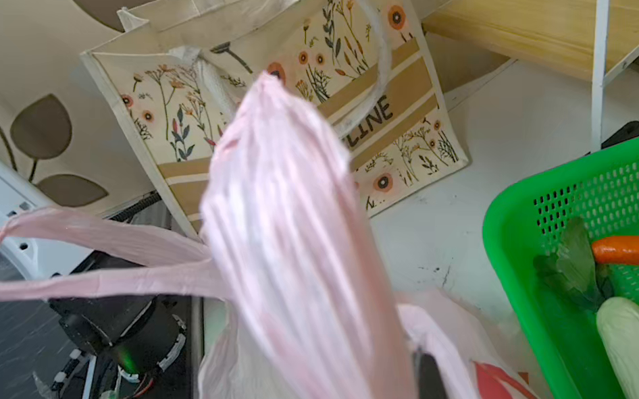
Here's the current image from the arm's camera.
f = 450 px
What distance is there between the cream canvas tote at pixel (296, 43) and point (138, 321)? Measure in mm. Leave out the unit.
301
Find the depth of the cream canvas tote at pixel (296, 43). Measure in mm. Leave out the unit.
450
How much further from the camera does point (138, 321) appear to be than point (597, 50)? Measure in mm. Leave out the unit.
138
Depth-wise, which is further back, point (415, 340) or point (142, 123)?
point (142, 123)
I'd like the distance from the camera to point (616, 213). Measure in mm. Leave out the unit.
434
Work out how far point (142, 123) is from point (415, 340). Measure in mm. Leave out the unit.
354
Which has the lower depth value, point (109, 84) or point (198, 37)?
point (109, 84)
